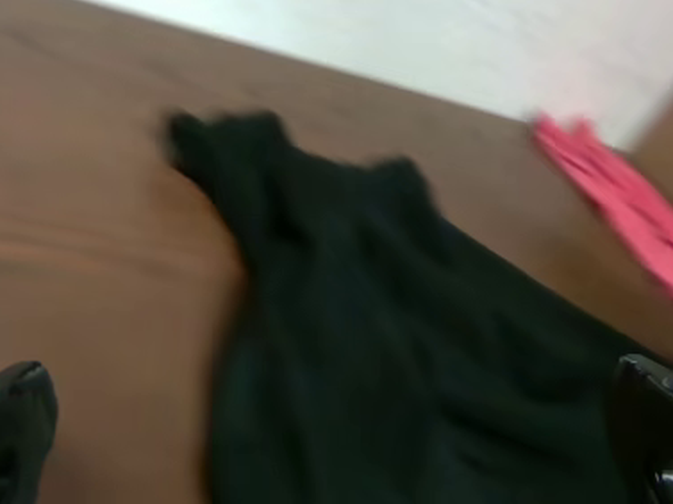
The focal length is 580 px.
Determine whether the black fabric at <416, 370> is within 100mm of the end-effector fingertips. Answer yes or no. Answer: no
